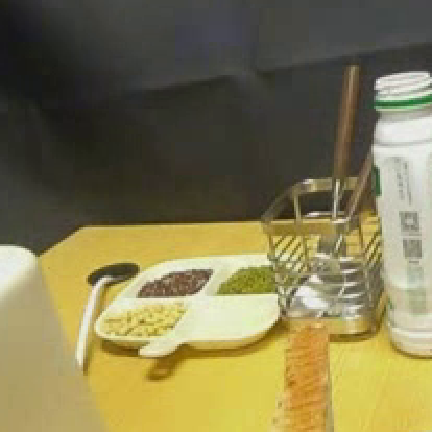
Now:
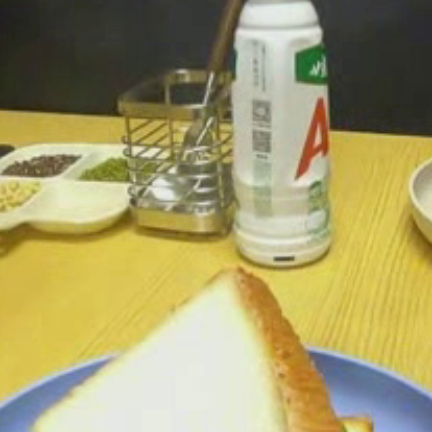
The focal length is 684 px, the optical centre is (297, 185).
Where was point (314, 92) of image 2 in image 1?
out of view
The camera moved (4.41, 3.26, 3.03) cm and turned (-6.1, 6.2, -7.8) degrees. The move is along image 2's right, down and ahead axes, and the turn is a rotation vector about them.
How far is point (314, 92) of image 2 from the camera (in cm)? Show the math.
Match in image 1: out of view, so can't triangulate
Depth by eye ≈ 39.7 cm
